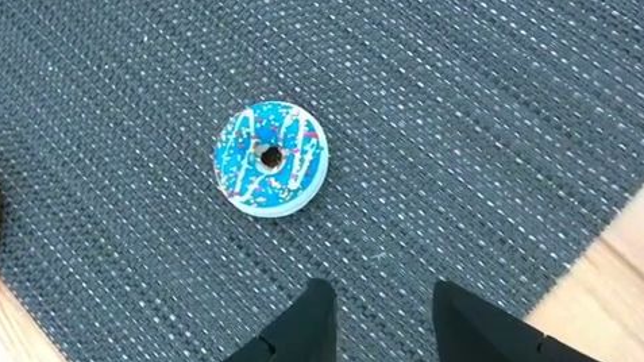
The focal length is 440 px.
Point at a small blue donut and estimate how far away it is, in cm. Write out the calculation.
Pixel: (270, 156)
Edge pixels: (272, 101), (272, 216)
Apparent span = 216 - 101 = 115 px
True span ≈ 4.7 cm
Depth = focal length × true span / apparent span = 440 × 4.7 / 115 = 18.0 cm
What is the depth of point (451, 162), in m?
0.18
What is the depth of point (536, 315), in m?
0.17
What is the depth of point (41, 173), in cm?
21.6
